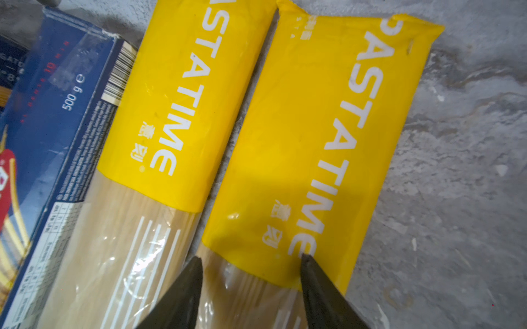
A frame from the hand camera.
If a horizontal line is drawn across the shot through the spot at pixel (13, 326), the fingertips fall above it.
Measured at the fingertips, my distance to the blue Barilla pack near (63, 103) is 14.9 cm.
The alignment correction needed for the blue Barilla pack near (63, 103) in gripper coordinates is 12.1 cm left and 6.7 cm up.
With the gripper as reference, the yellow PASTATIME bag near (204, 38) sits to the left.
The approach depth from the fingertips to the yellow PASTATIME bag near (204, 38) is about 6.7 cm.
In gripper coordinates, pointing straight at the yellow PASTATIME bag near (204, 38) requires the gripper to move up.
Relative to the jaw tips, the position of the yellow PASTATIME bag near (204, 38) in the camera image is higher.
